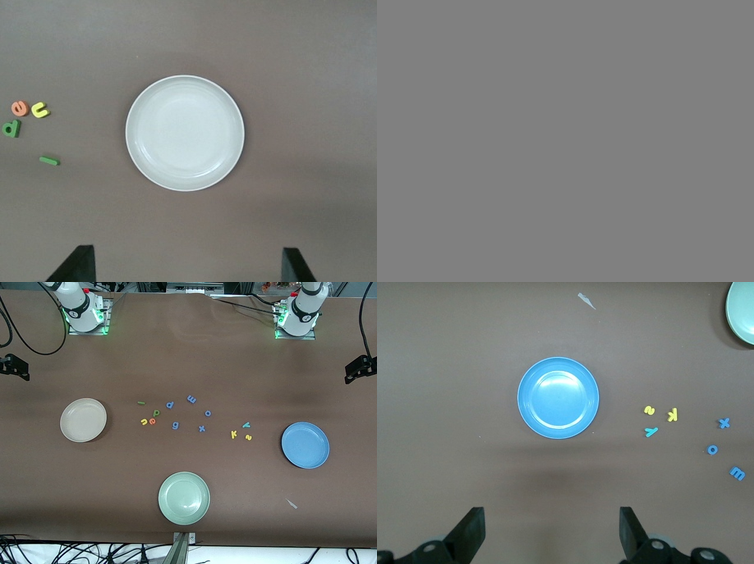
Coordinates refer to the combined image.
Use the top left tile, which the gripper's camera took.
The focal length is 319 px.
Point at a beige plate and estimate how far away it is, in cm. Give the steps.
Position in the image: (184, 134)
Edge pixels: (125, 133), (245, 133)
Size in the image = 245 − 125 = 120 px
Physical size ≈ 20.2 cm
Distance = focal length × physical size ÷ size in the image = 319 × 20.2 ÷ 120 = 53.7 cm
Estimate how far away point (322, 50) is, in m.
0.529
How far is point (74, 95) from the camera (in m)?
0.547
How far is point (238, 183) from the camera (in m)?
0.575
